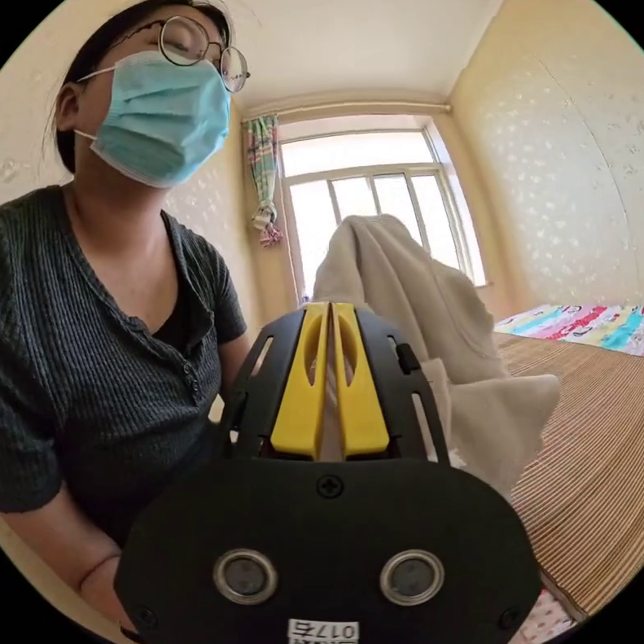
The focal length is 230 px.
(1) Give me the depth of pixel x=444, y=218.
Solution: 251.3 centimetres
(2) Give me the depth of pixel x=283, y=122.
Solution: 236.4 centimetres
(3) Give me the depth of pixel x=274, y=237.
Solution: 271.6 centimetres
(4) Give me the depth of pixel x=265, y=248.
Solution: 277.6 centimetres
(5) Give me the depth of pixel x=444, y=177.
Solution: 245.2 centimetres
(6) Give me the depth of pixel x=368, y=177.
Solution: 260.8 centimetres
